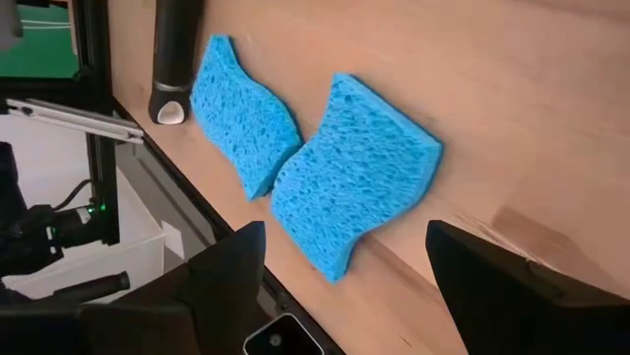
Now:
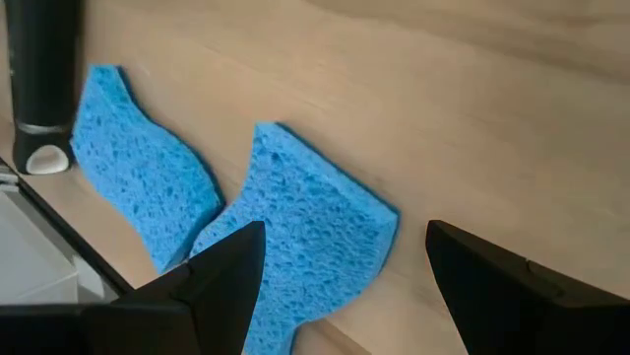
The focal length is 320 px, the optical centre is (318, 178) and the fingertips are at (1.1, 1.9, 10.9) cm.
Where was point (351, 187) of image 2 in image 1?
[405, 121]
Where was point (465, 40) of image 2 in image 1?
out of view
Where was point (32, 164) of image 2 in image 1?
[161, 116]
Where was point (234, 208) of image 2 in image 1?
[312, 141]
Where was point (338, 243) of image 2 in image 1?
[391, 164]
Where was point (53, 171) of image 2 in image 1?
[174, 122]
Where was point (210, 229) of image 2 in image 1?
[292, 160]
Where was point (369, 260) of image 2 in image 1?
[415, 177]
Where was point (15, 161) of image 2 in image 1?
[150, 113]
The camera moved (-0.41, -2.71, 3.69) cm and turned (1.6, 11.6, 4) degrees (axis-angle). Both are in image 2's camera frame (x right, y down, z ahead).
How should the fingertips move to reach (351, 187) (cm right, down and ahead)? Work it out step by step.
In image 1: (405, 121)
Lens distortion: small
With the camera's turn undone = (405, 121) rotated by (-1.6, -11.6, -4) degrees = (334, 128)
Disparity in y = 128 - 187 = -59 px
Pixels from centre = 128 - 178 = -50 px
Depth = (focal length * move down - pixels from centre * move ahead) / disparity = (320 * (-2.71) - (-50) * 3.69) / (-59) = (-867.2 - (-184.5)) / (-59) = -682.7 / (-59) = 11.6 cm
Right of the camera = (x - centre x) * depth / focal length = (351 - 318) * 11.6 / 320 = 1.2 cm
Down from the camera = (y - centre y) * depth / focal length = (187 - 178) * 11.6 / 320 = 0.3 cm
Offset = (right, down, depth) - fingertips = (1.2, 0.3, 11.6) - (1.1, 1.9, 10.9) = (0.1, -1.6, 0.7) cm
Between the fingers? maybe
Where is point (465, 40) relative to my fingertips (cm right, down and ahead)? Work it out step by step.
In image 1: out of view, so can't triangulate
Depth by eye ≈ 9.5 cm
Right of the camera = (x - centre x) * depth / focal length = (465 - 318) * 9.5 / 320 = 4.4 cm
Down from the camera = (y - centre y) * depth / focal length = (40 - 178) * 9.5 / 320 = -4.1 cm
Offset = (right, down, depth) - fingertips = (4.4, -4.1, 9.5) - (1.1, 1.9, 10.9) = (3.3, -6.0, -1.4) cm
Between the fingers? no
